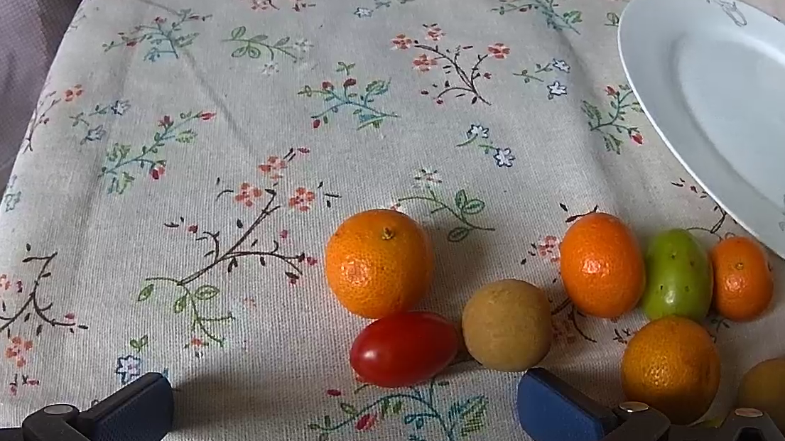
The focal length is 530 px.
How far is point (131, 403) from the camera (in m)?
0.116
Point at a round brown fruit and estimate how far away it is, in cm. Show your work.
Position in the image: (506, 324)
Edges: (507, 279), (507, 371)
Span in the image = 371 - 279 = 92 px
Real span: about 2.6 cm
Depth = focal length * real span / span in the image = 530 * 2.6 / 92 = 15.0 cm
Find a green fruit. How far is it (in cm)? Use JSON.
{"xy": [675, 277], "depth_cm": 14.4}
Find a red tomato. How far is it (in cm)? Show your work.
Position in the image: (402, 349)
Edges: (352, 368), (458, 329)
Span in the image = sqrt((458 - 352)^2 + (368 - 329)^2) = 113 px
Real span: about 3.2 cm
Depth = focal length * real span / span in the image = 530 * 3.2 / 113 = 15.0 cm
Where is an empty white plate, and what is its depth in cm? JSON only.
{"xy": [764, 128], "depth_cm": 20.0}
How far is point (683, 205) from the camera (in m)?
0.184
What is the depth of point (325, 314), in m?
0.166
